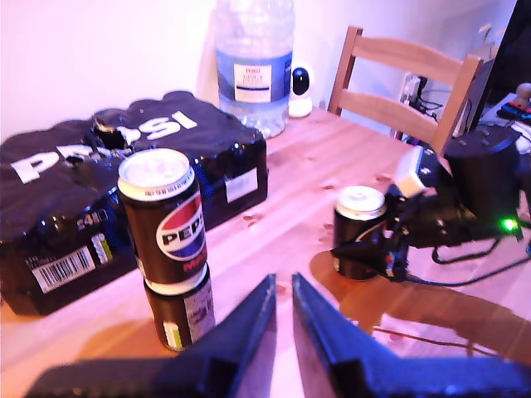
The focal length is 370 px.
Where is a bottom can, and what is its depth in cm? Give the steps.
Position in the image: (181, 306)
Endpoints: (153, 317), (212, 302)
Size in the image = sqrt((212 - 153)^2 + (317 - 302)^2) = 61 px
Actual size: about 6.0 cm
Distance = focal length * actual size / size in the image = 370 * 6.0 / 61 = 36.4 cm
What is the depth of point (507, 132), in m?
0.358
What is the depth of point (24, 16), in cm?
52.5
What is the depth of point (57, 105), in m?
0.608
